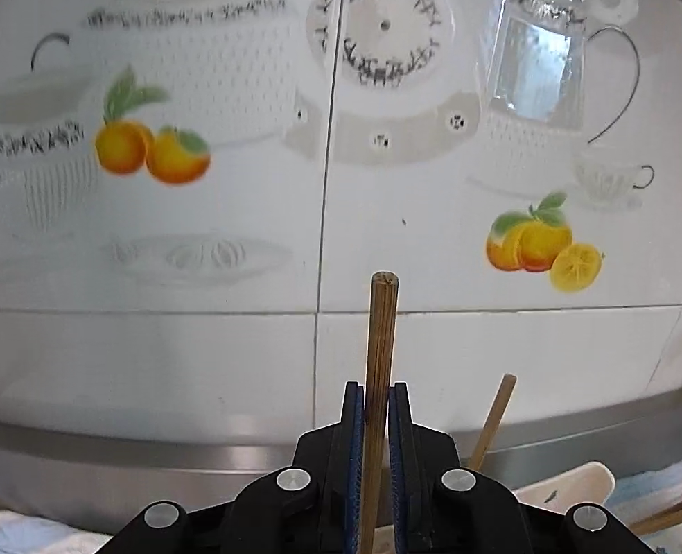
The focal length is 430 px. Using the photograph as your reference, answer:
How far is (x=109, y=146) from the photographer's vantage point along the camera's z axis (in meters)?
0.195

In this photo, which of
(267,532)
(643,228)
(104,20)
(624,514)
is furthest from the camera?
(624,514)

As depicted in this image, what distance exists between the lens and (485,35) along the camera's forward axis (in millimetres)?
194

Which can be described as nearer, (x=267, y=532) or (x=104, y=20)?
(x=267, y=532)

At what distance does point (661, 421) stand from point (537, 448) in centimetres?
17.4

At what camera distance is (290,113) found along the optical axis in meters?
0.203

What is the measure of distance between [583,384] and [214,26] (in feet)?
1.233

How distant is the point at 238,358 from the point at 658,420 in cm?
40.5

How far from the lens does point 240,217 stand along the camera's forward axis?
223mm

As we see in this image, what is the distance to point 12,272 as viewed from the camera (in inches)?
8.38

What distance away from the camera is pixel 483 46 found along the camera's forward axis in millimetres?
197

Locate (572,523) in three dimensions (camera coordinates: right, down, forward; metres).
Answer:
(0.041, 0.045, 0.059)

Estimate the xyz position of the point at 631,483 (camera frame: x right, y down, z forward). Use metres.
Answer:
(0.323, 0.234, 0.357)

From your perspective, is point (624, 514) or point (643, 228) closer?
point (643, 228)

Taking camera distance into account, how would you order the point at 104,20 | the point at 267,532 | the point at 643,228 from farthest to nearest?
the point at 643,228 → the point at 104,20 → the point at 267,532

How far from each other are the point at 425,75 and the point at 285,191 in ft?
0.313

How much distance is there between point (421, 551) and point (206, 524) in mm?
42

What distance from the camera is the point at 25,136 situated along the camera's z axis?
182 millimetres

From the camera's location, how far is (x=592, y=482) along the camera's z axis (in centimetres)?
23.3

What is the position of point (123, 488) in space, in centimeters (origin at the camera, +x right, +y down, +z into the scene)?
(-16.8, 15.7, 26.5)

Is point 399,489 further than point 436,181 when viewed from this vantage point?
No

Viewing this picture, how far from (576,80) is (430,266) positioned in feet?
0.486

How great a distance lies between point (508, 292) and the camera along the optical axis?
26.5 cm
